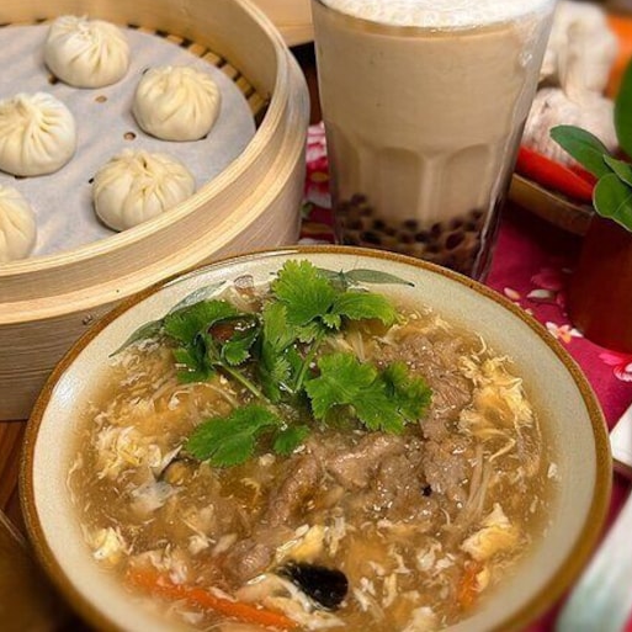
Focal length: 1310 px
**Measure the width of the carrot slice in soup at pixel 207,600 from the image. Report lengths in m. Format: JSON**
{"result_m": 0.005}

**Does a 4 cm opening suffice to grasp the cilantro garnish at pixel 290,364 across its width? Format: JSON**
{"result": false}

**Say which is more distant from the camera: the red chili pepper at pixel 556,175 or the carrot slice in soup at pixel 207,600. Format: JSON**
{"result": "red chili pepper"}

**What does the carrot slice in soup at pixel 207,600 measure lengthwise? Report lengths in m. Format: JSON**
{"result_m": 0.048}

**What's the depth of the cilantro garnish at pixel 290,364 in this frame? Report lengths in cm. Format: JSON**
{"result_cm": 39.7}

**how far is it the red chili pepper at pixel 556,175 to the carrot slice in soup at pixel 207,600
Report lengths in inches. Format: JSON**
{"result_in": 8.1}

